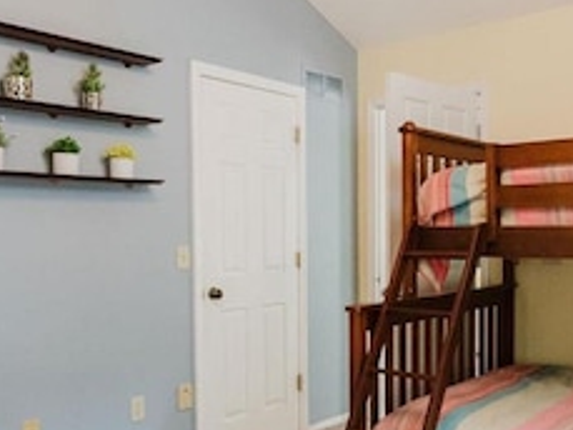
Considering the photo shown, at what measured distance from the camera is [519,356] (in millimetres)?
3593

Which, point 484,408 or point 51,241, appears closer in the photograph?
point 484,408

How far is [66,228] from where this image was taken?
3.06m

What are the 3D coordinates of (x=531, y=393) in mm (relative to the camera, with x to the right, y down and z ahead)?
(1034, 749, 2692)

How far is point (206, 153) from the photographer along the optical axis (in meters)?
3.54

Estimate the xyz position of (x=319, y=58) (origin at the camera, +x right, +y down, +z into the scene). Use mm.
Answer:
(227, -913, 4140)

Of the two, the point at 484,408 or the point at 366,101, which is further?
the point at 366,101

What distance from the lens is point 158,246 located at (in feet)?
11.0

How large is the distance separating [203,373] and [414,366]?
1.13m

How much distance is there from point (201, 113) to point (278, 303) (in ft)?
3.71

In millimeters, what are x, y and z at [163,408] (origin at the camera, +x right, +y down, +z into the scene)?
(-562, 942, 3349)

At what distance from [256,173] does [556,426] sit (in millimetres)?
2120

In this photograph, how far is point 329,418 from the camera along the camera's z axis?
4.12 metres

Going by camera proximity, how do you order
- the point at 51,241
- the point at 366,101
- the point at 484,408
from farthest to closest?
the point at 366,101 > the point at 51,241 > the point at 484,408

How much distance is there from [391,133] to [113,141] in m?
1.25

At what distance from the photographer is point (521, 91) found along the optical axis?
362 centimetres

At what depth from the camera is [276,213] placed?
3891 mm

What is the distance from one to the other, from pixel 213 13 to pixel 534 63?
168cm

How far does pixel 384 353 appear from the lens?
2815mm

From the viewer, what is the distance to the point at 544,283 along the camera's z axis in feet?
11.4

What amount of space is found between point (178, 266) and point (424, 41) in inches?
77.1

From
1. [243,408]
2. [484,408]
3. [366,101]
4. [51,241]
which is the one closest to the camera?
[484,408]

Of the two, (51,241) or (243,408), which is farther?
(243,408)
